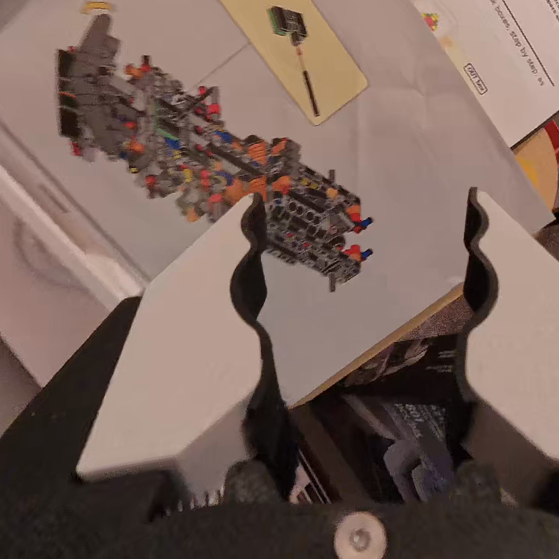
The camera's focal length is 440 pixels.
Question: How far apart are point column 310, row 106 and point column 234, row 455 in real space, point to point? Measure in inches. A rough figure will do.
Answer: Around 7 in, point to point.

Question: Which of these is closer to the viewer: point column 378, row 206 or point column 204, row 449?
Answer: Point column 204, row 449, it seems.

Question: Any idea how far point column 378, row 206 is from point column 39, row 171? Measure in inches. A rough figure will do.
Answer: roughly 6 in

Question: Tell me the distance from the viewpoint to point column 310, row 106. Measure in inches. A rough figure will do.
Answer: About 8 in.

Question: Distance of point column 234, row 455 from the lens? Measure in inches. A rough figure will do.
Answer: Roughly 3 in from the viewpoint.

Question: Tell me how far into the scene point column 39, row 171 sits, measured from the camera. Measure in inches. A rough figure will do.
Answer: 9 in.

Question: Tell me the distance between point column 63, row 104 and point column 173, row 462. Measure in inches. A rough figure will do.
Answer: I'd say 8 in.

